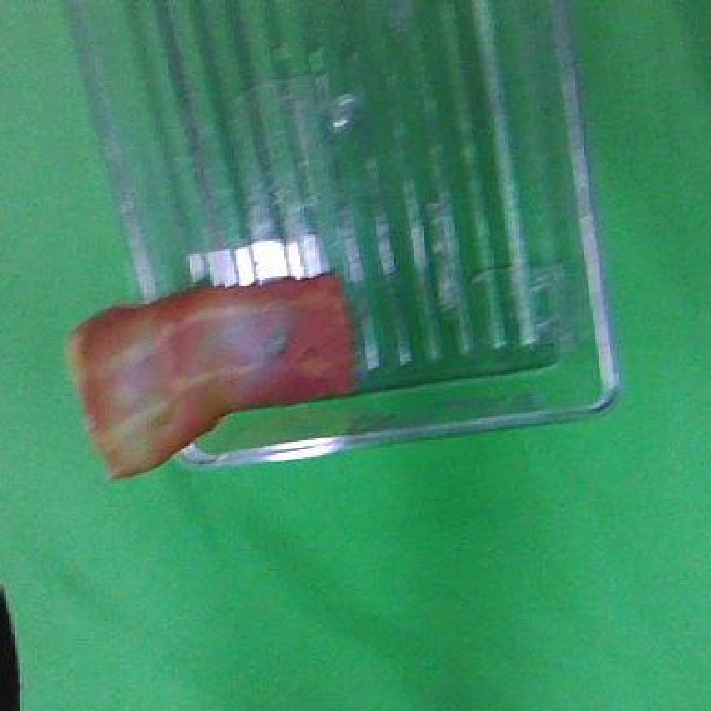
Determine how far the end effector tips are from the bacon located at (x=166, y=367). around 6.8 inches
